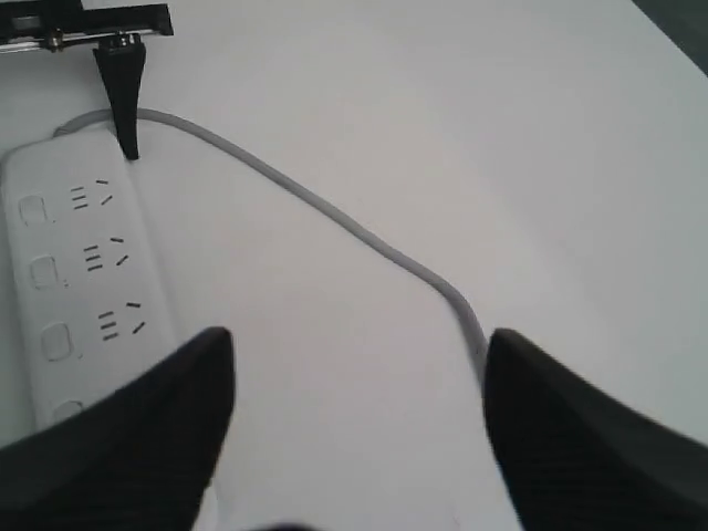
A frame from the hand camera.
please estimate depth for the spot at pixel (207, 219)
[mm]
360 millimetres
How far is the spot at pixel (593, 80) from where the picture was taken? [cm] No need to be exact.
44 centimetres
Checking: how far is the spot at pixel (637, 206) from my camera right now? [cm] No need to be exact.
39 centimetres
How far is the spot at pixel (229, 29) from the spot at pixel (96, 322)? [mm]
261 millimetres
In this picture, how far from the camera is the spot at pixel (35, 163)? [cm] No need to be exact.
34 centimetres
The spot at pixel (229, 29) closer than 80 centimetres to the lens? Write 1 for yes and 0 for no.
1
